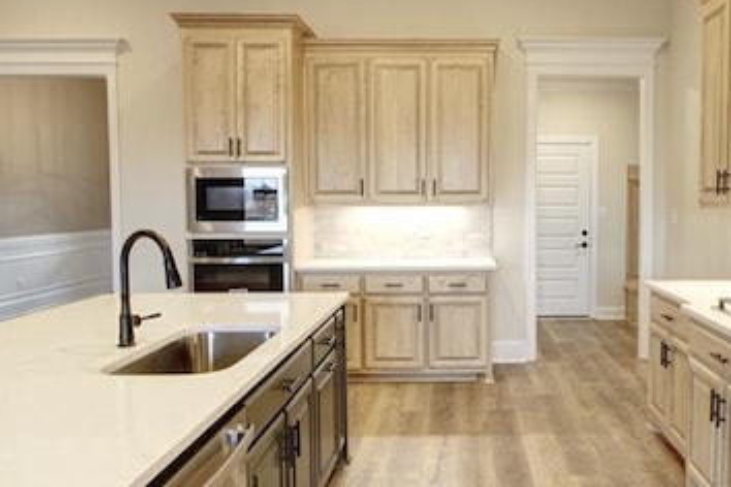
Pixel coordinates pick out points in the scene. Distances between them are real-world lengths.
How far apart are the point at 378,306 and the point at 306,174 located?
46.1 inches

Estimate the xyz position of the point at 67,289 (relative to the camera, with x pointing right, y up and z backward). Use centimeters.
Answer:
(-370, -58, -889)

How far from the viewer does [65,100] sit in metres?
8.80

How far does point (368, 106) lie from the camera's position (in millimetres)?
5090

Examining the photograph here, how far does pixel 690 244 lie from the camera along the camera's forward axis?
4.58 metres

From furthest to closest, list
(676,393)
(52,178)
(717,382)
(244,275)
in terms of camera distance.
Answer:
(52,178)
(244,275)
(676,393)
(717,382)

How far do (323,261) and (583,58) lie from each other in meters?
2.65

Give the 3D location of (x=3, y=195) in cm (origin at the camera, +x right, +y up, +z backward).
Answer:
(-405, 56, -806)

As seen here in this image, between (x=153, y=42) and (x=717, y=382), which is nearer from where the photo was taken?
(x=717, y=382)

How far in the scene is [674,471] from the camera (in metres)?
3.23

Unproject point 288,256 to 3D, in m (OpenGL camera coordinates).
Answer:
(-0.54, -0.09, -4.89)

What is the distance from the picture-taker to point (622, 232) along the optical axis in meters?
7.29

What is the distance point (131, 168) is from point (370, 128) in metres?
2.04

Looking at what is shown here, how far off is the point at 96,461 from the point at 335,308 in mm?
1800

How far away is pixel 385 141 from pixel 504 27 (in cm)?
138

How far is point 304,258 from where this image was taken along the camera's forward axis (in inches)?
207

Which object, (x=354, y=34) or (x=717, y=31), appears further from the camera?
(x=354, y=34)

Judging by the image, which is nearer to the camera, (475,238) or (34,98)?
(475,238)

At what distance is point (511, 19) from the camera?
5.25 meters

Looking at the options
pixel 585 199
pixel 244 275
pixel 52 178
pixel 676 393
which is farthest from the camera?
pixel 52 178

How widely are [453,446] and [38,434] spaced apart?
8.67 ft

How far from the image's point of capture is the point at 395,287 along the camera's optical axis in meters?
4.91

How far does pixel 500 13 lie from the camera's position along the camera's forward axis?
17.2 ft
